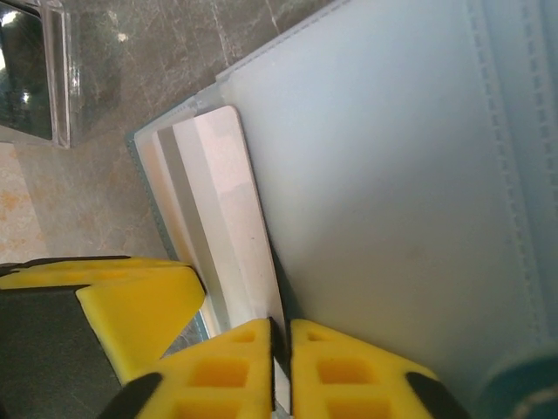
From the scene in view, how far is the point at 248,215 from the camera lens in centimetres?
9.6

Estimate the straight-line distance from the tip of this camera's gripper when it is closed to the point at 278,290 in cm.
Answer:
1.2

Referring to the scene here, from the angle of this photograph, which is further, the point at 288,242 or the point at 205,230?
the point at 205,230

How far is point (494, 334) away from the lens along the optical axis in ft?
0.202

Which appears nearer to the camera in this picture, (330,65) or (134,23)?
(330,65)

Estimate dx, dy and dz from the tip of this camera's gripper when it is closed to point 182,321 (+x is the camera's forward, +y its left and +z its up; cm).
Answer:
(2.5, 3.5, -0.5)

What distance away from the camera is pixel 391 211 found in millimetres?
68

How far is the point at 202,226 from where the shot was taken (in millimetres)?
112

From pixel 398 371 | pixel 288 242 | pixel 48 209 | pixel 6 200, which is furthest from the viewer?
pixel 6 200

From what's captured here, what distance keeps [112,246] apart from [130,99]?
130mm

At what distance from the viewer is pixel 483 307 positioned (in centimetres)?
6.2

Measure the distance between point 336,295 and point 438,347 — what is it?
0.082 ft

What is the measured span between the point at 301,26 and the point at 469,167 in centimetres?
4.6

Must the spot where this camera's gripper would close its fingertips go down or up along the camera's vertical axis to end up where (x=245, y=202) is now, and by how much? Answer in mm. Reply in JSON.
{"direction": "up", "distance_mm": 36}

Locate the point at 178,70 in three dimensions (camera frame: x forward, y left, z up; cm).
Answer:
(11.6, 3.6, 4.7)

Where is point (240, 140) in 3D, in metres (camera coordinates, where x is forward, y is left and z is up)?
(0.091, 0.011, 0.017)

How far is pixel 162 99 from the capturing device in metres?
0.130

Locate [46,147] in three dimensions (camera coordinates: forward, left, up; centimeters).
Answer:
(31.3, 21.9, 5.4)

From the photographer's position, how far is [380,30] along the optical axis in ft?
0.198

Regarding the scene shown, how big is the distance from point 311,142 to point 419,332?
0.047 metres

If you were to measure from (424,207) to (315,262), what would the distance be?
0.032 metres

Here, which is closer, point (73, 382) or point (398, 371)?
point (398, 371)

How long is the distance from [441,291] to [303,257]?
0.112ft

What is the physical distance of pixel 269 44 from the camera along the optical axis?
82 mm

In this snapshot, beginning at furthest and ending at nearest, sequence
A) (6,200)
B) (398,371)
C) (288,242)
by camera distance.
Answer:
1. (6,200)
2. (288,242)
3. (398,371)

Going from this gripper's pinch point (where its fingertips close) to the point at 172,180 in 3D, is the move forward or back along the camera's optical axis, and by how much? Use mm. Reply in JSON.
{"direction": "forward", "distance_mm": 27}

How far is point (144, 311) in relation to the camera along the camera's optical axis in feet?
0.357
